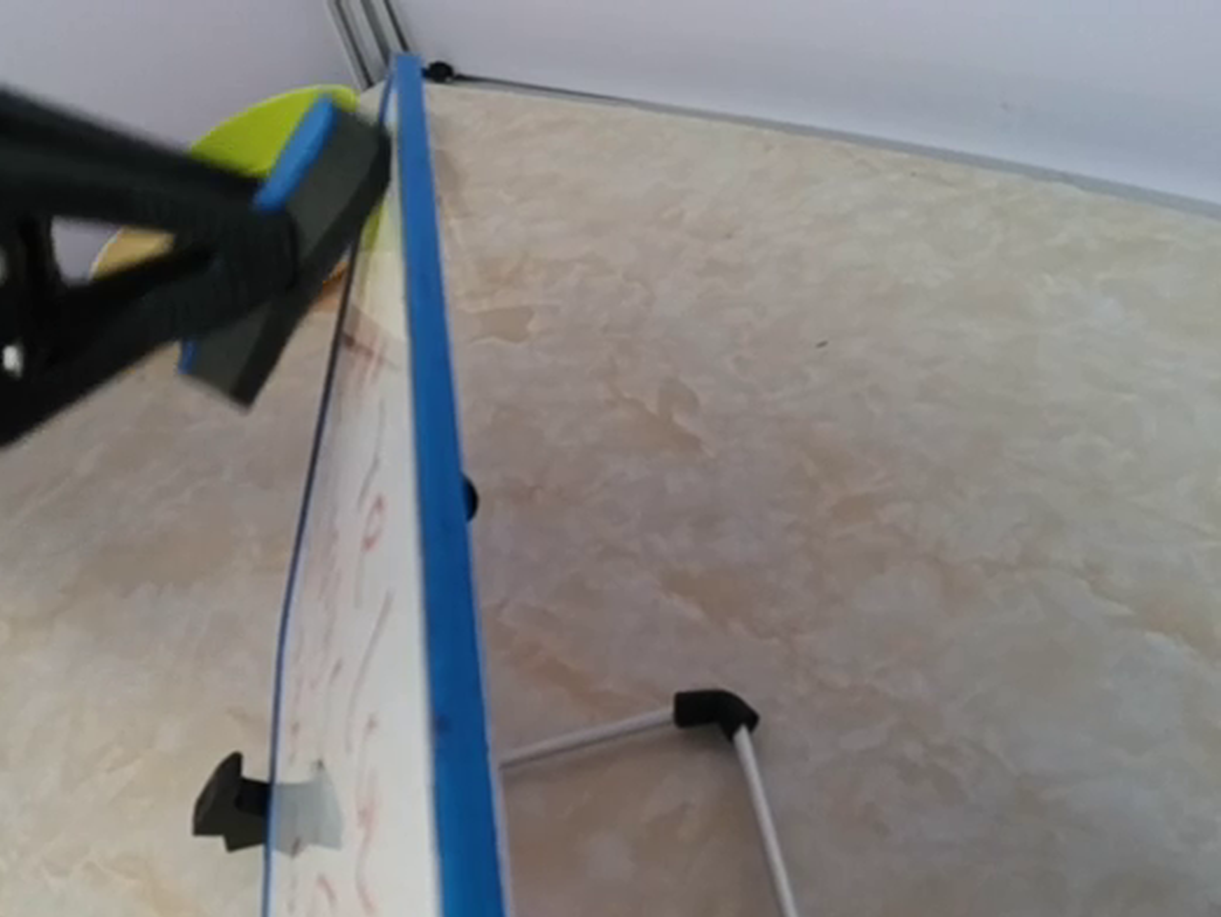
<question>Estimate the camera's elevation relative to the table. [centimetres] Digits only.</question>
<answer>28.5</answer>
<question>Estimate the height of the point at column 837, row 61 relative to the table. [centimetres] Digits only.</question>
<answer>2.3</answer>
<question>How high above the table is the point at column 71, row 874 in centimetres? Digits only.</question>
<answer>0.0</answer>
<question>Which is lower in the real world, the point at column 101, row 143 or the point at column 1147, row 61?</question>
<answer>point at column 1147, row 61</answer>
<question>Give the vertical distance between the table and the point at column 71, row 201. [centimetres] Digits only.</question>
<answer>20.9</answer>
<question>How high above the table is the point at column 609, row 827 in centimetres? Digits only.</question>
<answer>0.0</answer>
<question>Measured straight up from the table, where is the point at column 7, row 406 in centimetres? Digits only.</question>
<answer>17.7</answer>
